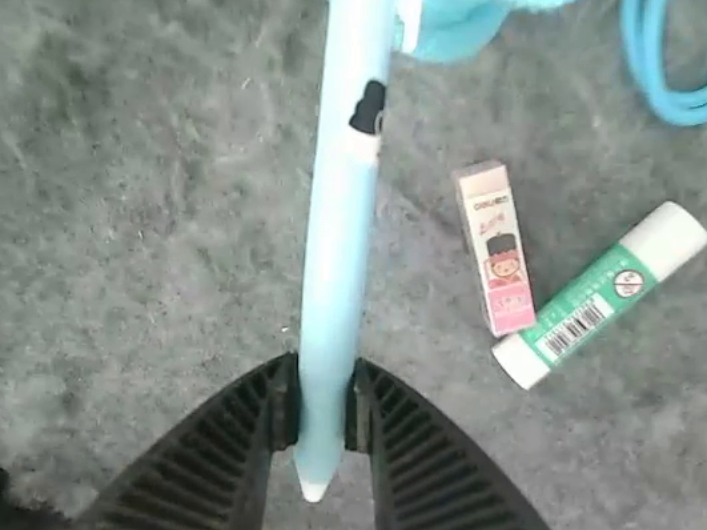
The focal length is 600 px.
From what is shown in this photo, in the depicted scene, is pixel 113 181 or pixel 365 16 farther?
pixel 113 181

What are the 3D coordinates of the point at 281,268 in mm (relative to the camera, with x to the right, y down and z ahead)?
(-27, 1, 222)

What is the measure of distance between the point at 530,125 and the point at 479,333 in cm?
7.9

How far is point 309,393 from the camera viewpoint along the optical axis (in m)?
0.124

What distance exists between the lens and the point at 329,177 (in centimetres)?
10.9

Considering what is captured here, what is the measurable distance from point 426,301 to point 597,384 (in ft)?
0.255

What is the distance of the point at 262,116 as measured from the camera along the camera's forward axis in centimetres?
20.9

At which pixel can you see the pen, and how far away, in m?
(341, 188), 0.109 m

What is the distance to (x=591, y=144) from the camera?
0.708 ft

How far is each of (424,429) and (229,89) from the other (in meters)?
0.144

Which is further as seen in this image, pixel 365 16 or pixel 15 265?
pixel 15 265

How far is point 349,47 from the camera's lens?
102 mm

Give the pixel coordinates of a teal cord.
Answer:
(690,107)

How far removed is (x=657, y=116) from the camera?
0.213 metres

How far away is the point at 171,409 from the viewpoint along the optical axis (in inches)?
9.37

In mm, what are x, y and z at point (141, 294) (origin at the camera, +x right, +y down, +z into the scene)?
(-79, 11, 225)

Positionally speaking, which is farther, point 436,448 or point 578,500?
point 578,500

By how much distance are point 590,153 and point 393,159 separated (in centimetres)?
7.1

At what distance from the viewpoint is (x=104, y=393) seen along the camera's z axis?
23.6cm
